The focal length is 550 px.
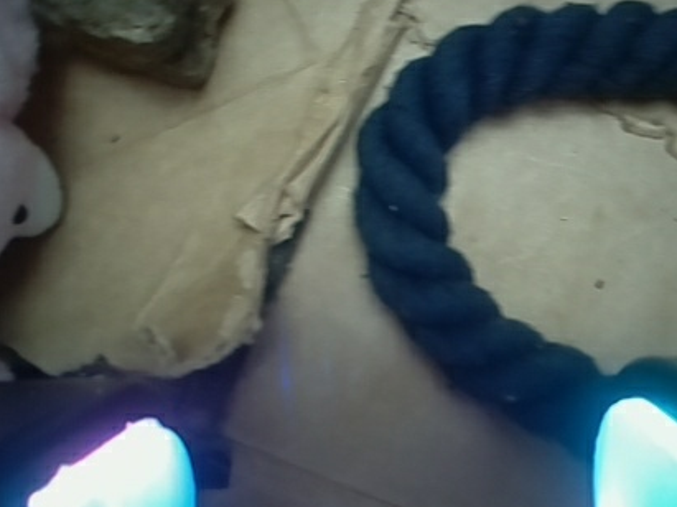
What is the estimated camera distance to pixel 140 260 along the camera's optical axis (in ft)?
0.362

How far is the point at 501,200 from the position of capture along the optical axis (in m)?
0.111

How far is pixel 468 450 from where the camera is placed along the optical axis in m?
0.111

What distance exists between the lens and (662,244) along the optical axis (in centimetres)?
10.8

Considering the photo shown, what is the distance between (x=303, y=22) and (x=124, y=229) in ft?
0.187

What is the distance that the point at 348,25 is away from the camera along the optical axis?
0.110m

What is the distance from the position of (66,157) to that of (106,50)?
0.028 meters

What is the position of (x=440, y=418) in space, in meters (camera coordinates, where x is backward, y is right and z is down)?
(-0.111, 0.021, 0.034)

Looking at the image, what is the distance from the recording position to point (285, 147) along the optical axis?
4.31 inches

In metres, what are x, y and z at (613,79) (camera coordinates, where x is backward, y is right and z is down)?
(-0.096, 0.051, -0.032)

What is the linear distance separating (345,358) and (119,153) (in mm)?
64

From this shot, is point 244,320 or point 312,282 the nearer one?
point 244,320

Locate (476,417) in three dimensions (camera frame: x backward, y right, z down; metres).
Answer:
(-0.111, 0.028, 0.033)

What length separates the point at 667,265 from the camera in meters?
0.108

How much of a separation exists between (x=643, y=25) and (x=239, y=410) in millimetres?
109

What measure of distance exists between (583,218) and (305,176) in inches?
2.28

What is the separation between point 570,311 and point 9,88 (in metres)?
0.115

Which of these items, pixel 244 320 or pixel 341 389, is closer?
pixel 244 320

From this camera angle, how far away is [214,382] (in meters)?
0.112

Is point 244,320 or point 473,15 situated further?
point 473,15

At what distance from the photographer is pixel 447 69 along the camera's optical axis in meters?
0.095
